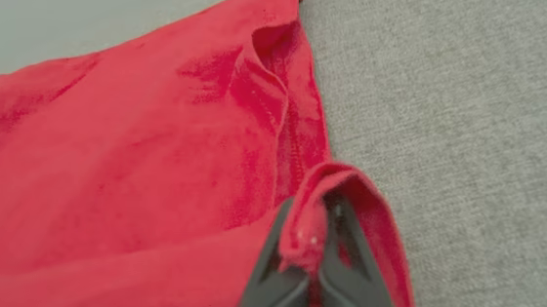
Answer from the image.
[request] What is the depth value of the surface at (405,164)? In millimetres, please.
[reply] It's about 146 mm away.
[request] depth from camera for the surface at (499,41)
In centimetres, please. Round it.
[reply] Looks like 17 cm.
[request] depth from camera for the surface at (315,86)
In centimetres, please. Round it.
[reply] Estimated at 18 cm.
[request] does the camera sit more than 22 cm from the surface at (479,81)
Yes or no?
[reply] No
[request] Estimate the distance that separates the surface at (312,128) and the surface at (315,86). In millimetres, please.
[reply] Looks like 25 mm.
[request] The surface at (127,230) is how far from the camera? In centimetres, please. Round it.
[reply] 16 cm or so.
